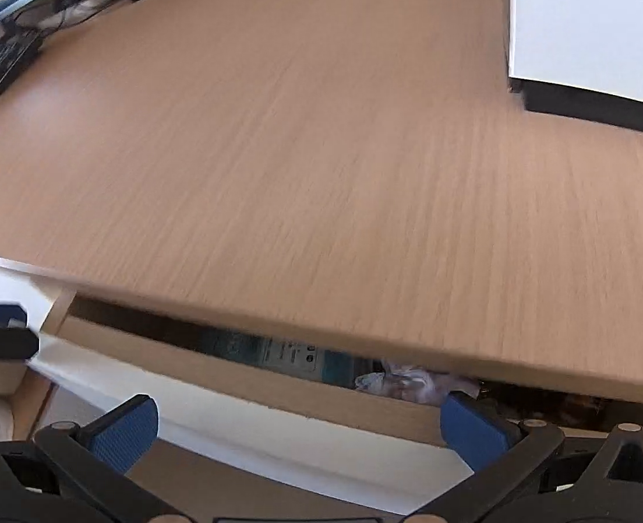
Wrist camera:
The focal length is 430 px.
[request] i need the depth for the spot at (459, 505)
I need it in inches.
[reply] 2.3 in.
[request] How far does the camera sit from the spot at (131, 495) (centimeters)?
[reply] 5.9 cm.
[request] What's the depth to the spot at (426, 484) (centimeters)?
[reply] 14.0 cm.
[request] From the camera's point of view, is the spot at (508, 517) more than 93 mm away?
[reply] No.
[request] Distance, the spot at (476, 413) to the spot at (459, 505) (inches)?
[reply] 2.2 in.
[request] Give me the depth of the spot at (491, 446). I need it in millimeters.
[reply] 97 mm.
